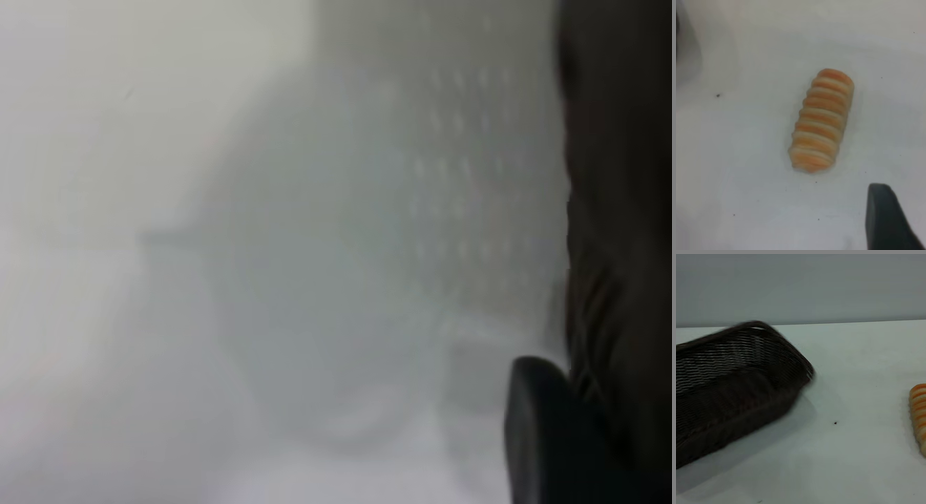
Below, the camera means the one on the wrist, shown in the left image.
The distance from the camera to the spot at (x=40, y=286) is 0.175m.
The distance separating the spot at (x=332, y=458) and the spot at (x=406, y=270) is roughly 0.065m.
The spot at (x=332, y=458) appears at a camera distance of 0.198m.
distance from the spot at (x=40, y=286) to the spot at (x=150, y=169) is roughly 0.045m
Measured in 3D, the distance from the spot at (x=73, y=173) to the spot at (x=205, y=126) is 0.036m.
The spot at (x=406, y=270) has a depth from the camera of 0.179m.
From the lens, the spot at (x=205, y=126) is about 0.163m away.
